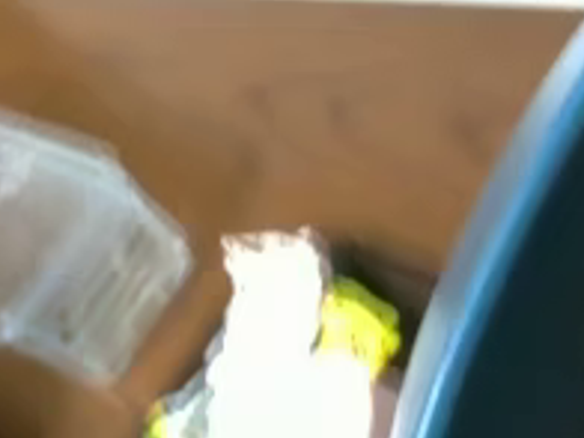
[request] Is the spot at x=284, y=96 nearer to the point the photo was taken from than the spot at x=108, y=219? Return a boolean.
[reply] false
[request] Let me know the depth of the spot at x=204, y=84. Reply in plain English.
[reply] From the lens, the spot at x=204, y=84 is about 79.0 cm away.
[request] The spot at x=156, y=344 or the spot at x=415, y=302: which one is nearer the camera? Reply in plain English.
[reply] Looking at the spot at x=156, y=344 and the spot at x=415, y=302, the camera sits closer to the spot at x=415, y=302.
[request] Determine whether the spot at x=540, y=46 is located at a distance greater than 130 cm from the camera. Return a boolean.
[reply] false
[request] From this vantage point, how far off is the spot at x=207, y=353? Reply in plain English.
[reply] Relative to the camera, the spot at x=207, y=353 sits at a depth of 57.8 cm.
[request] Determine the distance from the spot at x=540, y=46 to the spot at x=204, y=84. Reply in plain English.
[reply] Going straight from the spot at x=540, y=46 to the spot at x=204, y=84 covers 29.5 cm.
